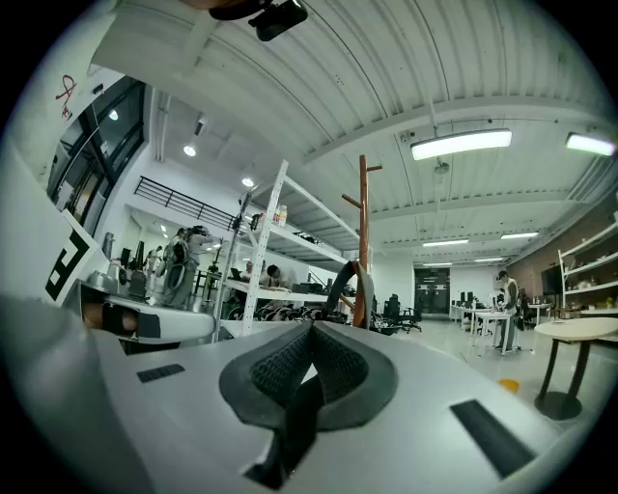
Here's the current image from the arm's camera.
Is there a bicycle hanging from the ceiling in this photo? No, there isn't.
Please verify whether the lens is less than 10 feet from the surface at [398, 161]. yes
distance the surface at [339, 260] and the rack at [364, 223]
Give it in feet. No need to be exact. 3 feet
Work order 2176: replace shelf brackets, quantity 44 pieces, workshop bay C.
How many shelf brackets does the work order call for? 44 pieces
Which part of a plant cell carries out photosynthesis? The chloroplast
How far does the rack at [364, 223] lie from the point of view of this shot, in feet? No need to be exact. 2 feet
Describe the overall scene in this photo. A wide fisheye view shows a bright, white-walled workshop or lab with a ribbed ceiling and lit ceiling lamps. A dark gripper-like part sits on a pale surface in the foreground, with a white shelf and a brown wooden stand behind it. People, desks and chairs can be seen further back in the room.
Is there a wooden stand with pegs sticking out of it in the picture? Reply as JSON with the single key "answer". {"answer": "yes"}
